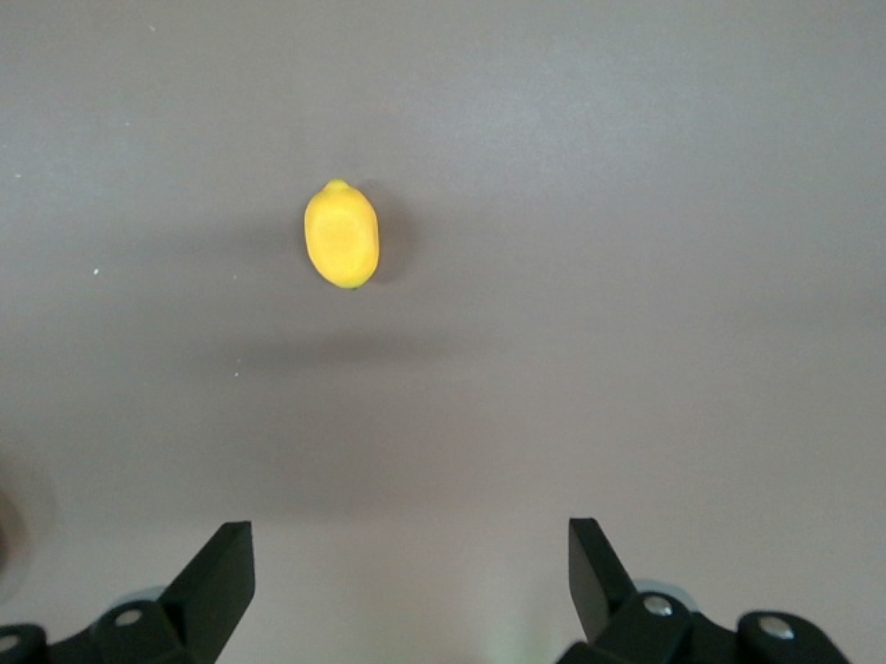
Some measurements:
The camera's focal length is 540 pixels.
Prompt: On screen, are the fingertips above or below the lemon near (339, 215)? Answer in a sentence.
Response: The fingertips appear below the lemon near (339, 215) in the shot.

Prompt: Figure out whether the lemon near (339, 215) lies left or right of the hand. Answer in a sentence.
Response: To line up with the lemon near (339, 215), the gripper must shift left.

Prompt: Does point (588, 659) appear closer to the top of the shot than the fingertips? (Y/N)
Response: N.

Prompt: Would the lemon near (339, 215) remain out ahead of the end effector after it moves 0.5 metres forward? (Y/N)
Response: N

